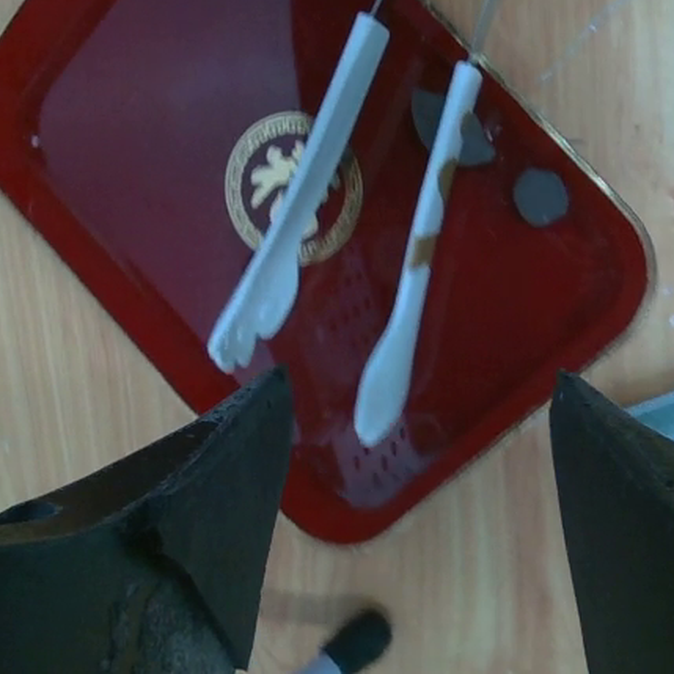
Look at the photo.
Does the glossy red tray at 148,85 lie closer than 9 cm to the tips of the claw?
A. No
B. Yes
A
